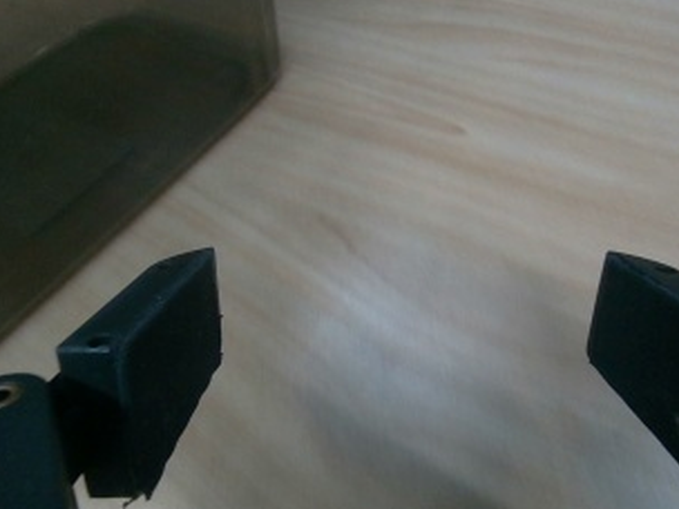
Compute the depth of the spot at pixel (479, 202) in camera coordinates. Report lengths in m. Roughly 0.156 meters from the viewpoint.
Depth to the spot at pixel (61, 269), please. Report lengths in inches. Depth: 6.4 inches.
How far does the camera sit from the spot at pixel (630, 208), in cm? Somewhere near 14.8 centimeters.
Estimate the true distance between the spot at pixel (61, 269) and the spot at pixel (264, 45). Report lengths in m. approx 0.116 meters
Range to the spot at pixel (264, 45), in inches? About 7.9 inches.
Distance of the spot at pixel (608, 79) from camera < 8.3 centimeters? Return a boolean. False
